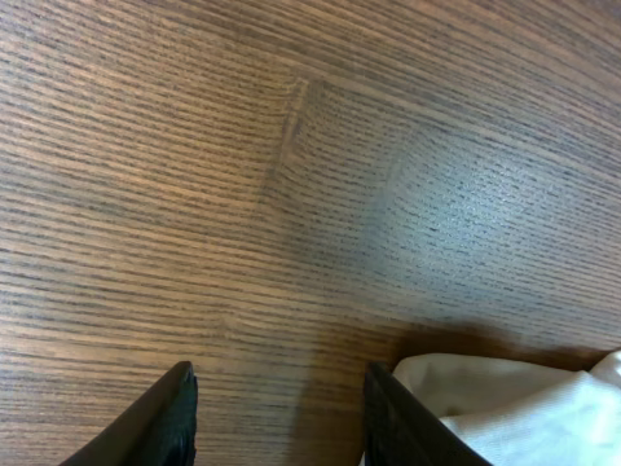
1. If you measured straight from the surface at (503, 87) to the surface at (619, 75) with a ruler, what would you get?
Around 4.6cm
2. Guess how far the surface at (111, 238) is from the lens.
Around 10.9cm
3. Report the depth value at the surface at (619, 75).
Around 14.7cm
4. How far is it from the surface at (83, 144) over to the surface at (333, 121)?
Around 6.6cm
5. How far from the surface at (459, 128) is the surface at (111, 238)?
Around 10.8cm
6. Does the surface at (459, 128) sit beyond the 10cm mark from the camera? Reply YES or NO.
YES
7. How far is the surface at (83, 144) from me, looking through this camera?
Around 10.0cm
